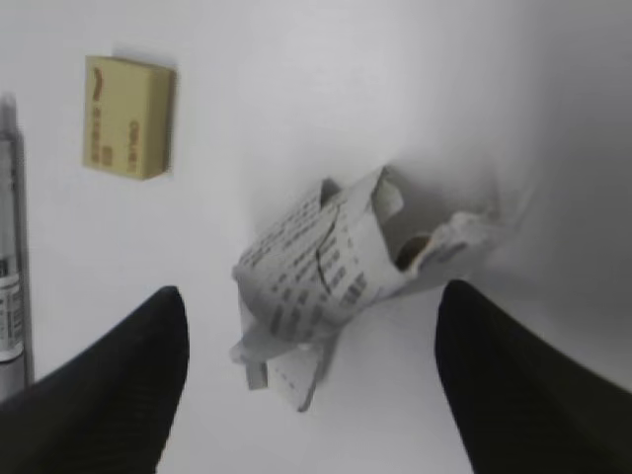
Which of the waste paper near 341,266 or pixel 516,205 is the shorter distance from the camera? waste paper near 341,266
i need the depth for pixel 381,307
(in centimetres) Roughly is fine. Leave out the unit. 14
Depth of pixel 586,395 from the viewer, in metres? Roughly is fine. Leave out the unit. 0.07
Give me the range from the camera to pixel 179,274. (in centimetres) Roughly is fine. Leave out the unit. 16
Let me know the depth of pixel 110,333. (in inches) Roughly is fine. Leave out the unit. 4
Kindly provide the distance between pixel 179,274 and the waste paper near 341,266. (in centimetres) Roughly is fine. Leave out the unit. 8
